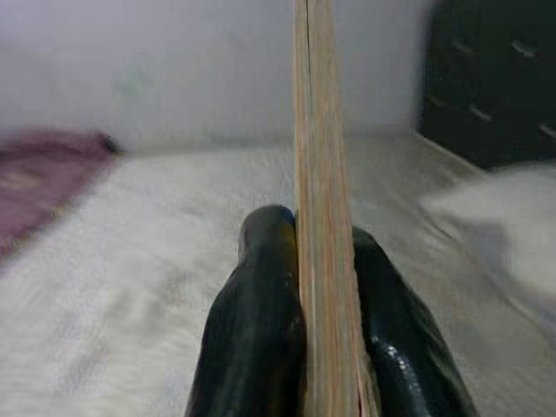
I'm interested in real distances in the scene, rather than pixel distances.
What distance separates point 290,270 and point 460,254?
603 millimetres

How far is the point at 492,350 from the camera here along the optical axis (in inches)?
17.47

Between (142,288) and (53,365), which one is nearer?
(53,365)

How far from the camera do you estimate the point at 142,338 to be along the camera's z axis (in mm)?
496

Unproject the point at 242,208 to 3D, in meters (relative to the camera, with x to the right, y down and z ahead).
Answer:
(-0.074, -0.001, 0.749)

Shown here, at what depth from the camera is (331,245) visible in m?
0.069

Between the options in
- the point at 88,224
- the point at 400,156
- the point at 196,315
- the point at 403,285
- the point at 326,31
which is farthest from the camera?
the point at 400,156

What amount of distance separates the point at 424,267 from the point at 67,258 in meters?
0.614

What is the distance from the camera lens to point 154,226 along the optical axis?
717mm

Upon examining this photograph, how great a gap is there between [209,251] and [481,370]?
43.3 cm

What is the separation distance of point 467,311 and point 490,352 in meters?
0.063

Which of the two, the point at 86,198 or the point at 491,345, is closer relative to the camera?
the point at 491,345

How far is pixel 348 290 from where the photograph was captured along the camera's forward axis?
6.5 cm

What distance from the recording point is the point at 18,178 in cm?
93.7

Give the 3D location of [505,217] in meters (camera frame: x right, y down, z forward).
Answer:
(0.320, 0.012, 0.507)

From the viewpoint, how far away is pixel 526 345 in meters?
0.446

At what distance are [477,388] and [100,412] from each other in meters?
0.427

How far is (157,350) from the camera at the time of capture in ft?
1.568

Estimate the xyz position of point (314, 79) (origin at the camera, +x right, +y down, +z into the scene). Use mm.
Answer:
(9, -32, 90)

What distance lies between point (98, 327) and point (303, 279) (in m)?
0.543

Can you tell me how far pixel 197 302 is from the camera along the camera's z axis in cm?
54.3

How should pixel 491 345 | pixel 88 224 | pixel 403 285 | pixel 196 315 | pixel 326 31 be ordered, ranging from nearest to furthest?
pixel 403 285 → pixel 326 31 → pixel 491 345 → pixel 196 315 → pixel 88 224

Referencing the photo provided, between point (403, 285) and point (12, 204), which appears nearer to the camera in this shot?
point (403, 285)
